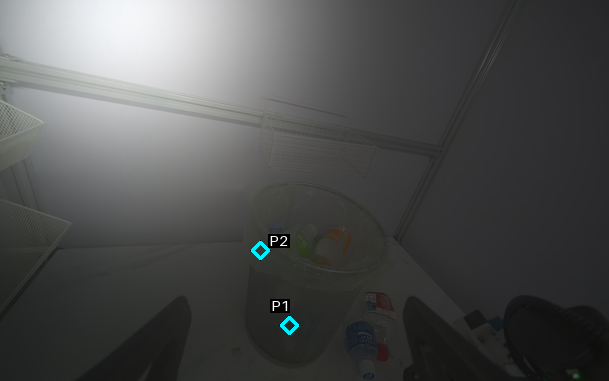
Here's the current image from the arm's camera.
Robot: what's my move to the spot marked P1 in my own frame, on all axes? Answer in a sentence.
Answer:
You'd move 0.018 m to the left, 0.297 m down and 0.179 m forward.
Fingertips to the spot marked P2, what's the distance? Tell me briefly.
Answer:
Roughly 0.253 m.
